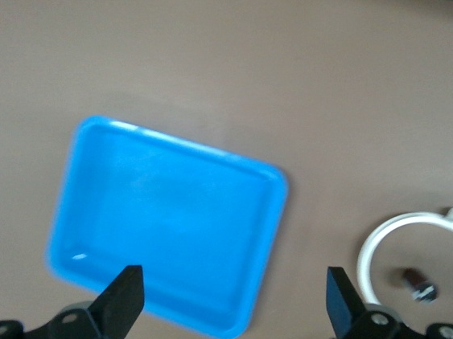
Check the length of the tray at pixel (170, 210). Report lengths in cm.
33.5 cm

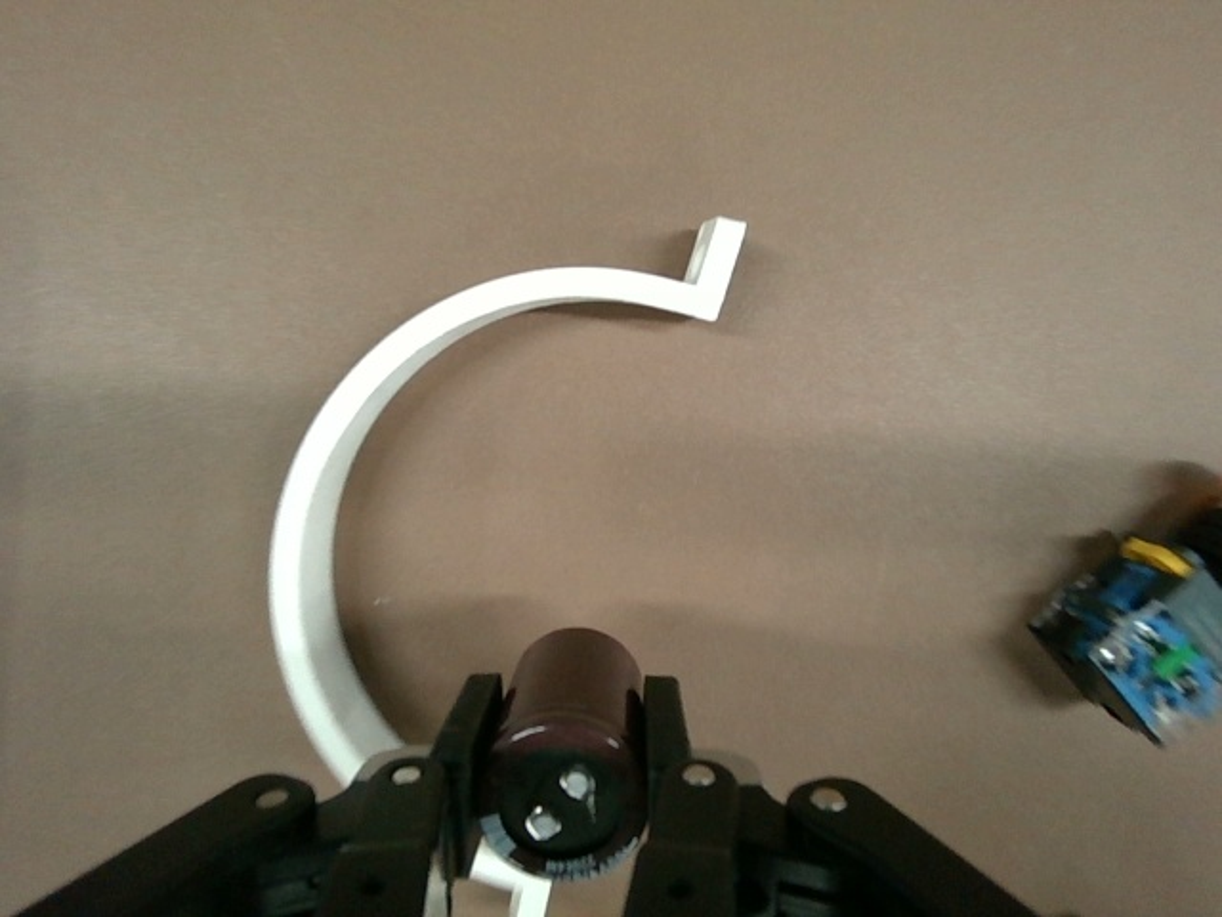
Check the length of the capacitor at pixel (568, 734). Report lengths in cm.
4.9 cm

